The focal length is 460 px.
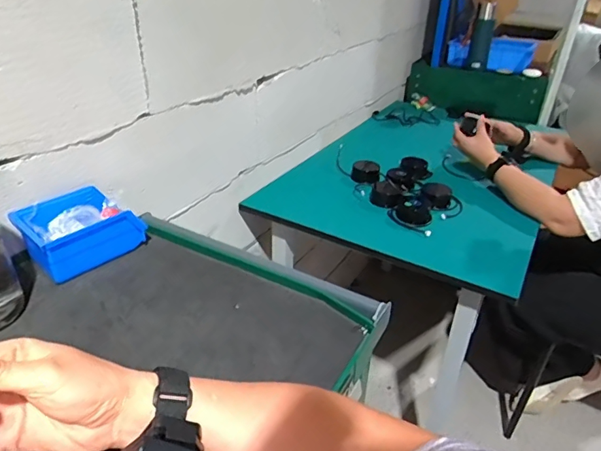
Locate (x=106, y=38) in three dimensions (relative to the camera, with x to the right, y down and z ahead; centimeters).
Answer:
(-28.4, -27.3, 66.4)

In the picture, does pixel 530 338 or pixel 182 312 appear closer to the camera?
pixel 182 312

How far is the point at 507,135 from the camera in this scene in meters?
1.234

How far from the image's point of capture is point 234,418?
349 mm

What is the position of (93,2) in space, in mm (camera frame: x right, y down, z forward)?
(-287, -310, 629)

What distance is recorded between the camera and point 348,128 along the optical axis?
1494 mm

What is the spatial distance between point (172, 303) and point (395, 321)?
1.443 meters

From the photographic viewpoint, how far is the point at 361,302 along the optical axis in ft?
2.014

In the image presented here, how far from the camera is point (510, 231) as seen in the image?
991mm

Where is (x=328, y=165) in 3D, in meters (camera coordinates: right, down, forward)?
(0.076, -0.162, 1.240)

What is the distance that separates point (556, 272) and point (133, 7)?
112.3 cm

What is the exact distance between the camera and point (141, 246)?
0.667 m

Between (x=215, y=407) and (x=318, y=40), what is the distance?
3.565 ft

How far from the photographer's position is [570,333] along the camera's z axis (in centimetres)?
113.4

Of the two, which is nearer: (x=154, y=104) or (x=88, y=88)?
(x=88, y=88)

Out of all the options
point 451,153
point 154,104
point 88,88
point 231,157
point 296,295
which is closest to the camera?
point 296,295

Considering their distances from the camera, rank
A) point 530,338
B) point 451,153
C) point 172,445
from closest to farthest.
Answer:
1. point 172,445
2. point 530,338
3. point 451,153

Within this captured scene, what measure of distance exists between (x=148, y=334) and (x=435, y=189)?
749 mm

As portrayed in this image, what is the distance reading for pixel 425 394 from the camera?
5.027 feet

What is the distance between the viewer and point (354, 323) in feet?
1.774

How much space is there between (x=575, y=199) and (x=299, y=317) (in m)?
0.715

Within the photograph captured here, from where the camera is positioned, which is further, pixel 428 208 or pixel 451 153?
pixel 451 153

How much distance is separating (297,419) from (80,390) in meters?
0.160
